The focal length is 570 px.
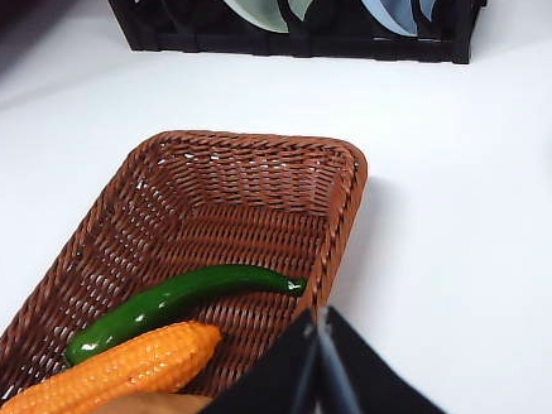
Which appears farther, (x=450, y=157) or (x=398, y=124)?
(x=398, y=124)

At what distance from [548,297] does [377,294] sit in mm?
113

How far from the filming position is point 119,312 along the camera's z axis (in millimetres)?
377

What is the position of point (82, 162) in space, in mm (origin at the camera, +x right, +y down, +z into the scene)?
(-189, -44, 577)

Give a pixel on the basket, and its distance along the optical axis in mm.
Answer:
[222,182], 465 mm

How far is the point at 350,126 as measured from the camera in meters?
0.529

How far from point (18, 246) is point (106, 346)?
0.642 feet

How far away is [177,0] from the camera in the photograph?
70.1 centimetres

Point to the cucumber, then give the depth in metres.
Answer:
(177, 302), 0.381 metres

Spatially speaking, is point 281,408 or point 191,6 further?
point 191,6

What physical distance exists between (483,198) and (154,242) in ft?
0.850

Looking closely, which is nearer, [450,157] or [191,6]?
[450,157]

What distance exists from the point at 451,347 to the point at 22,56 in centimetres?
65.8

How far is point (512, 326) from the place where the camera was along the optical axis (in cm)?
35.6

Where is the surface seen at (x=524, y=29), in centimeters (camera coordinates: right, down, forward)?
(25.6, -18.3, 57.4)

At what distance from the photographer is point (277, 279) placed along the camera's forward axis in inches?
15.51

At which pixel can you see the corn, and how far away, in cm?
(109, 383), 33.1 cm

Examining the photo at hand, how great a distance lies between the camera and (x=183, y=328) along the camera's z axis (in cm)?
35.5

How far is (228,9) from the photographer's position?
2.265 feet

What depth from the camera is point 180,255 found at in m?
0.445
